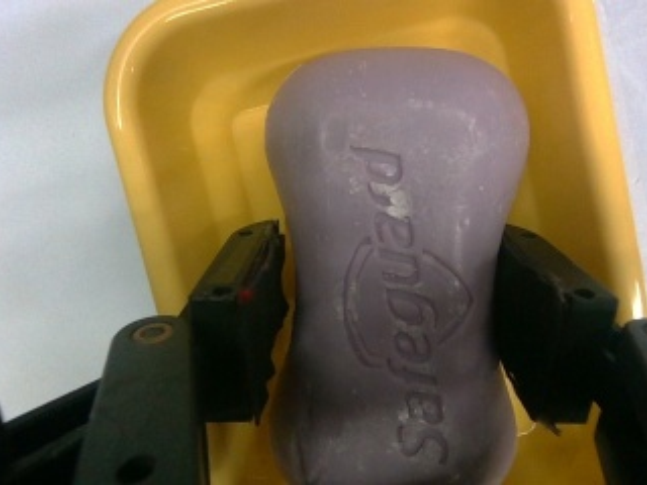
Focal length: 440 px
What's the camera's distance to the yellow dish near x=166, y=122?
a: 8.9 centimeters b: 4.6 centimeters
a
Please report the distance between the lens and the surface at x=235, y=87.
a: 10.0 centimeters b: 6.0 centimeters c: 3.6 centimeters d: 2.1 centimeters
a
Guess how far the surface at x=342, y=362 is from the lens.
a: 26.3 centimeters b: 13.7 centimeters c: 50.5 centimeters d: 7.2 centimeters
d
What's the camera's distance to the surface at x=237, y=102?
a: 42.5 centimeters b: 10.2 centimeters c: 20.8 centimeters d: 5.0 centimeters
b
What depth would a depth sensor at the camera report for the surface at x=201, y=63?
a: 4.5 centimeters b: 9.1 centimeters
b
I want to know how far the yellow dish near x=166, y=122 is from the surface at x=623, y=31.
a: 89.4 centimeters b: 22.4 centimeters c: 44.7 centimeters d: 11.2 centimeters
d
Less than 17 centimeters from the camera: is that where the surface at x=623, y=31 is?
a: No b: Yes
b
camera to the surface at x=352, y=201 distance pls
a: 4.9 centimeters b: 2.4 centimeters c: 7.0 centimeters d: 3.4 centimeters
c
